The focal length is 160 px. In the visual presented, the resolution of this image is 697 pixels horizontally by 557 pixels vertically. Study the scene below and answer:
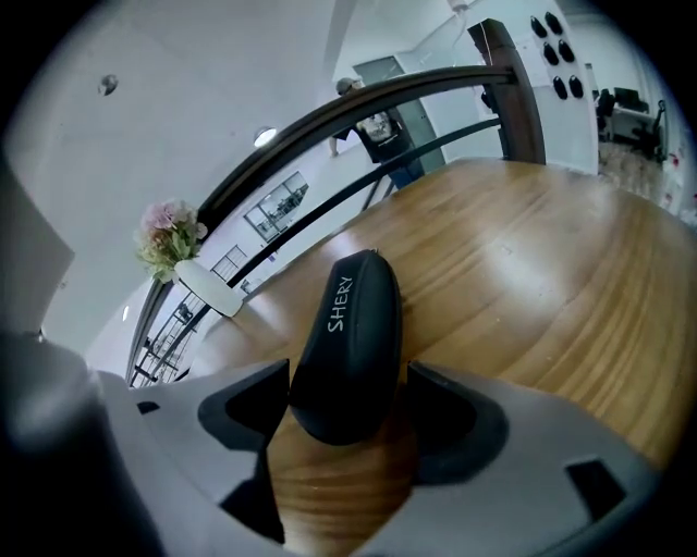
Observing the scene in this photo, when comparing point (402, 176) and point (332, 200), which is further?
point (402, 176)

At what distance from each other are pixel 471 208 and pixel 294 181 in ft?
22.032

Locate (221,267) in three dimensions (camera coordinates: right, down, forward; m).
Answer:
(-4.873, -0.575, 5.441)

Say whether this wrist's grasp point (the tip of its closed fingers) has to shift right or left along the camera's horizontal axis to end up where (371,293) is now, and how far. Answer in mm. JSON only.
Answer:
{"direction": "right", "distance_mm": 24}

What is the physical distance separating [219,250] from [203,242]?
7.012 m

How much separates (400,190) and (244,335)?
0.479m

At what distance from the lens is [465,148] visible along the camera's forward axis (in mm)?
2086

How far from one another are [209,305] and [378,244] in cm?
47.0

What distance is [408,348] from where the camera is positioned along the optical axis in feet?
0.365

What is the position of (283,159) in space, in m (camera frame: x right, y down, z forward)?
(-0.165, -0.317, 0.352)

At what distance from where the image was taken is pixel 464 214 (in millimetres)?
179

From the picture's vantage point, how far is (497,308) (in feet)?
0.301

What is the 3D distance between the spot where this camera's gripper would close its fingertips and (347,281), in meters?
0.057

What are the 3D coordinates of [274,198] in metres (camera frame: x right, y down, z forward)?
(-2.758, -3.168, 5.552)

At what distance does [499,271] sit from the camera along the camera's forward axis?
0.352 ft

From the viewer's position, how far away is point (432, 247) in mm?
172

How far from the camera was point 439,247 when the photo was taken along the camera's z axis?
0.544ft

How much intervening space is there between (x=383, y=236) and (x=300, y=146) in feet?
1.124

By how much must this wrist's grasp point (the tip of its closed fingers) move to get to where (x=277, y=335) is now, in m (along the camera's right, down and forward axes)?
(-0.094, 0.024, 0.113)

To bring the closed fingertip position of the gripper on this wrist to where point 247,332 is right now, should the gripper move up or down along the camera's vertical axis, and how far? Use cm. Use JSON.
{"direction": "down", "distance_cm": 4.4}

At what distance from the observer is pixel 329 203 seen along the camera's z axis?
0.448 meters

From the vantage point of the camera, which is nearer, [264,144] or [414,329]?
[414,329]

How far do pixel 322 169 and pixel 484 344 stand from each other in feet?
6.418

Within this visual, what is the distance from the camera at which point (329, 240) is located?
373 millimetres

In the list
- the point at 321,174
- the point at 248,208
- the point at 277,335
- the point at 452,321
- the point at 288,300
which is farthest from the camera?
the point at 248,208

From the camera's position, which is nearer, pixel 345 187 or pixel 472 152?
pixel 345 187

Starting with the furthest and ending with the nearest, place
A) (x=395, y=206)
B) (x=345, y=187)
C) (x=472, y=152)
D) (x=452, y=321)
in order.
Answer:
1. (x=472, y=152)
2. (x=345, y=187)
3. (x=395, y=206)
4. (x=452, y=321)
